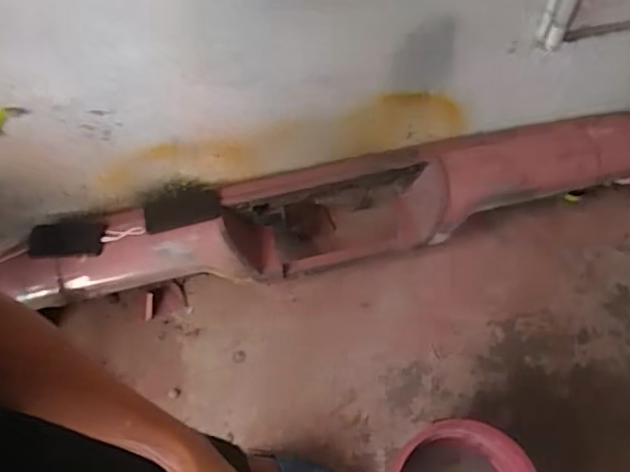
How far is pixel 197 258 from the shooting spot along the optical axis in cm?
132.3

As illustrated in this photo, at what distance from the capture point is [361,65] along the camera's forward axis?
3.856 ft

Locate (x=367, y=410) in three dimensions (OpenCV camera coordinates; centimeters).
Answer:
(12.2, 40.7, 137.5)

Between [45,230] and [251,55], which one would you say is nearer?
[251,55]

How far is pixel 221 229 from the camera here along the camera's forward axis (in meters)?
1.33

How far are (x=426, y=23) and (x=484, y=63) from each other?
173 mm

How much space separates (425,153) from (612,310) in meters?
0.59

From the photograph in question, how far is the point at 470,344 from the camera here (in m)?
1.44

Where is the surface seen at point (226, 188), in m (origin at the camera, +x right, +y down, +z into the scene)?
(-0.206, -0.109, 1.386)

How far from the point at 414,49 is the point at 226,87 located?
1.424ft

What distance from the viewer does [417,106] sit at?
1.37m

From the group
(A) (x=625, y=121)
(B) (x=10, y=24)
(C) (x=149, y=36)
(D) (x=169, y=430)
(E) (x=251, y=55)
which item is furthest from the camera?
(A) (x=625, y=121)

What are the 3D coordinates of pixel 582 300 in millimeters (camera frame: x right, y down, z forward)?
(660, 160, 1488)

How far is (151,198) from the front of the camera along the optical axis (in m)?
1.38

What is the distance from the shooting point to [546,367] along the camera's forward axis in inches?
55.97

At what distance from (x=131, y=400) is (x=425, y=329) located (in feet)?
3.50

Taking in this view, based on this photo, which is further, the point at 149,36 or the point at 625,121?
the point at 625,121

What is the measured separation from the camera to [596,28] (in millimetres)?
1247

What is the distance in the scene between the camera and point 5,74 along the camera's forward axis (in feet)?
3.19

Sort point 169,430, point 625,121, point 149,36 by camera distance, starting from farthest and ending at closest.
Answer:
point 625,121 → point 149,36 → point 169,430

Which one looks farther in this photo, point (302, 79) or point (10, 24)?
point (302, 79)

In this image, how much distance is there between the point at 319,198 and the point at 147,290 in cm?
47.2

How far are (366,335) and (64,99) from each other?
2.761ft
